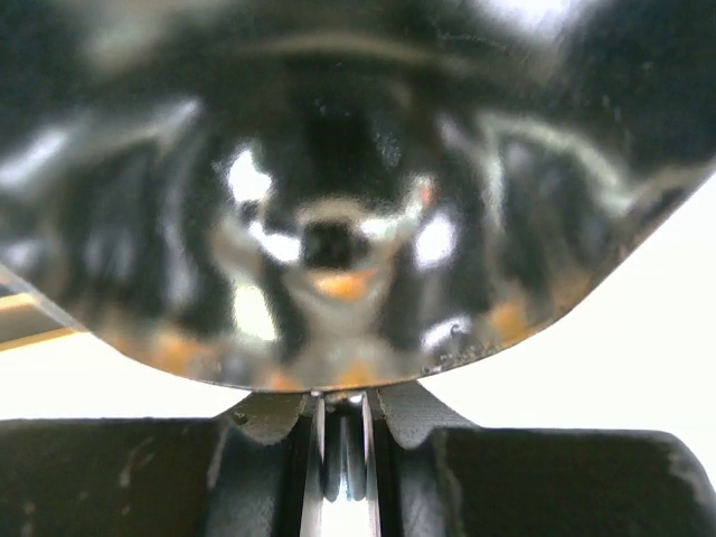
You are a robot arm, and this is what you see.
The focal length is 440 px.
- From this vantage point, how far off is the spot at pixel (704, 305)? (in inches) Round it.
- About 14 in
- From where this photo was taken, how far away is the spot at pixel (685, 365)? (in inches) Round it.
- About 15 in
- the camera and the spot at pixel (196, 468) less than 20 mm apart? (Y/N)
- N
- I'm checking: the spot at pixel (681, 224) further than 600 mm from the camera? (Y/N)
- N
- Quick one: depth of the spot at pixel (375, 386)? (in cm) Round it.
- About 9 cm
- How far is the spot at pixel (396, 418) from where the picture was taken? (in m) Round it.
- About 0.07 m
